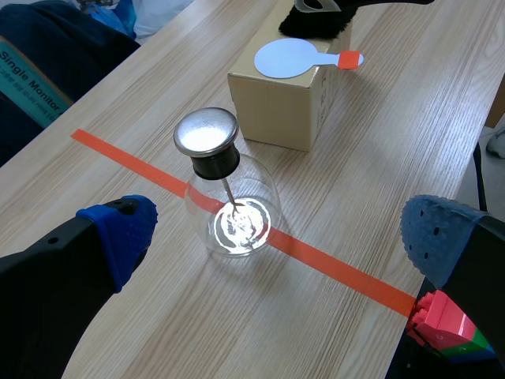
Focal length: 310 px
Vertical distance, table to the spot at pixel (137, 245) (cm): 23.3
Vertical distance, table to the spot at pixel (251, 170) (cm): 9.0
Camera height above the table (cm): 31.5
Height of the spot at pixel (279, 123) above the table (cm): 4.2
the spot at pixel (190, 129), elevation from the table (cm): 15.4
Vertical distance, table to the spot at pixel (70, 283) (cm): 25.1
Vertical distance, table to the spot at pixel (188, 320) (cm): 0.0
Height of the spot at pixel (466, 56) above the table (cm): 0.0
